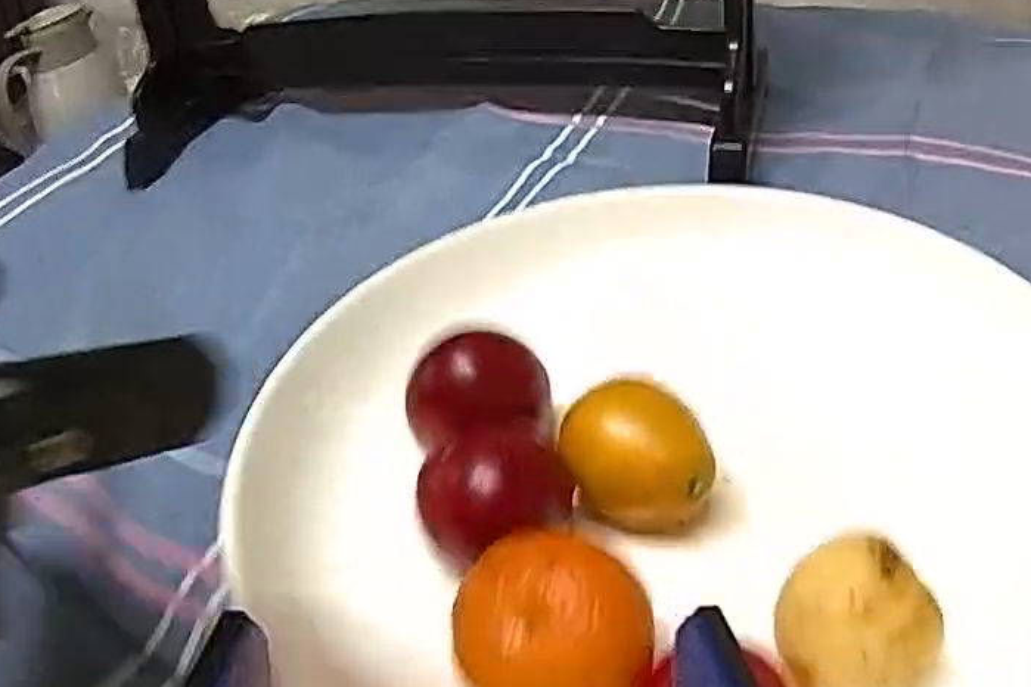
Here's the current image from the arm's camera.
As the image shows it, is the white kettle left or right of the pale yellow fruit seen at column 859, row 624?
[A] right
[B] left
B

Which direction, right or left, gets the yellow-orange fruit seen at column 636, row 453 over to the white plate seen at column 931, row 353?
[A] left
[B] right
B

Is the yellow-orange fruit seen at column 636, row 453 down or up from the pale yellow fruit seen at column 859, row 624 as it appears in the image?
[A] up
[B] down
A

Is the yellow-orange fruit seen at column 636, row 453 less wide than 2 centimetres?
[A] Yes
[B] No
B

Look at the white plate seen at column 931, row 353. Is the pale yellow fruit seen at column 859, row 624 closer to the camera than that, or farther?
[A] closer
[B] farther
A

